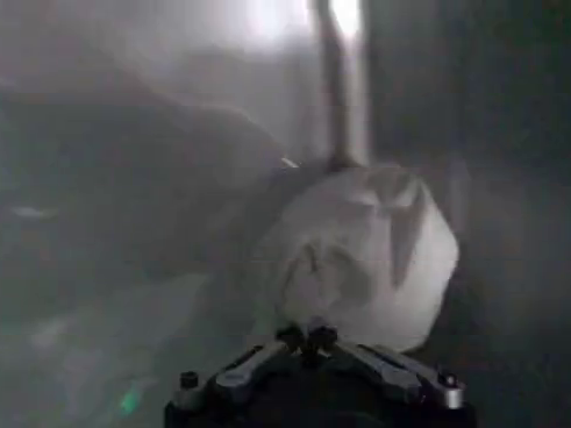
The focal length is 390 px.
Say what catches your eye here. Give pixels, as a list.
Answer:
- clothes [356, 262]

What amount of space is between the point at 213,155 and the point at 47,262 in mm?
125

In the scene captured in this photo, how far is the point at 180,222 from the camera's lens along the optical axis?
268 millimetres

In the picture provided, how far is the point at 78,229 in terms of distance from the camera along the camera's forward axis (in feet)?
0.79

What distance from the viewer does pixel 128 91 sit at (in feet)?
0.77

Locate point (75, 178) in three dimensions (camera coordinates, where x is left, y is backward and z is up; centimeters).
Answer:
(13.0, -23.4, 2.2)

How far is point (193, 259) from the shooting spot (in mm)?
277

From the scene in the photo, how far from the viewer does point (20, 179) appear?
0.22m

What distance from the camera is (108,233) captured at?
249 mm

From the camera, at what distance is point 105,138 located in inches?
9.30

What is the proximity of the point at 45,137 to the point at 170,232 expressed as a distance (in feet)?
0.31

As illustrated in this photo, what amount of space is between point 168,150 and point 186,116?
2.5cm

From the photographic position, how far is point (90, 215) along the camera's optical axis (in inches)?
9.55

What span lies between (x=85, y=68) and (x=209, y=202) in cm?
11.2

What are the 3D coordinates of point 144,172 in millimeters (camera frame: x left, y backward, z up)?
(92, -251, 27)
